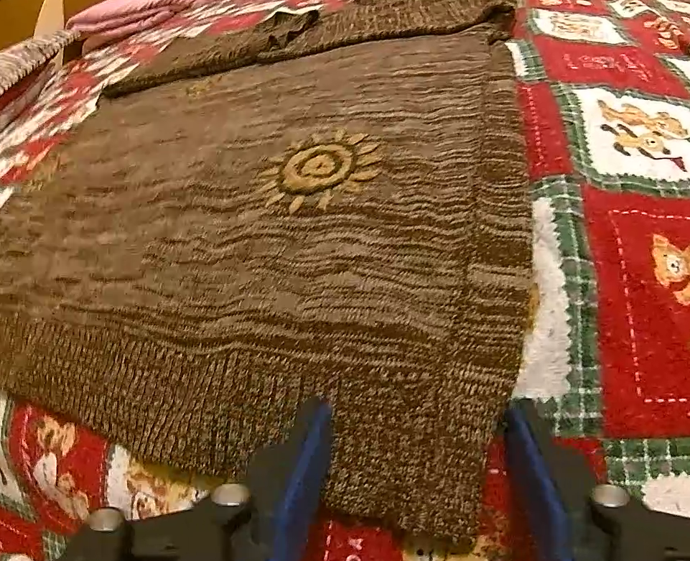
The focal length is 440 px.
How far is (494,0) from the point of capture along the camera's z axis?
0.356m

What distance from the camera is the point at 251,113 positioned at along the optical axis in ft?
0.864

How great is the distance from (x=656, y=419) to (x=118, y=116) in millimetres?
444

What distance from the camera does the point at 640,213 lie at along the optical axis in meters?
0.141

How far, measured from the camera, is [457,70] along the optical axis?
0.762 feet

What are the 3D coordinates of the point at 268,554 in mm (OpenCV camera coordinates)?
(-15, 47, 65)

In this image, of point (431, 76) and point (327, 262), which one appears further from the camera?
point (431, 76)

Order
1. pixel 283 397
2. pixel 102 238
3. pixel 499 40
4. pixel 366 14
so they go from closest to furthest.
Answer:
pixel 283 397 < pixel 102 238 < pixel 499 40 < pixel 366 14

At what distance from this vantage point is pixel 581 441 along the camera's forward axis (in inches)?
4.00

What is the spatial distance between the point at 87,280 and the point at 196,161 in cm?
8.9

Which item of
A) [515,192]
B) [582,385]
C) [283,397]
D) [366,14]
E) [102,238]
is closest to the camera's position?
[582,385]

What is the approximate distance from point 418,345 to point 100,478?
13.1cm

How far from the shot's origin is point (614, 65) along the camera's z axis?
0.225 m

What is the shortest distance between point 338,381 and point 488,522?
0.060 metres

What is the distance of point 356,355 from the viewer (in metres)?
0.133

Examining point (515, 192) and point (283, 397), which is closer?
point (283, 397)

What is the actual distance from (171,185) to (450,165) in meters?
0.149

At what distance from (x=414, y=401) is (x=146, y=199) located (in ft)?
0.609

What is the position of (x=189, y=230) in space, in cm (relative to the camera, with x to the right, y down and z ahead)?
(-7.2, -2.3, 19.4)

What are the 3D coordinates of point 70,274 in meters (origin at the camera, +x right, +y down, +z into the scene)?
(-0.148, -0.004, 0.204)

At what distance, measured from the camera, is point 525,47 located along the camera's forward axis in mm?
258

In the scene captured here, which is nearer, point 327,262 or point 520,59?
point 327,262

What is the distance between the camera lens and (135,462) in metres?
0.139
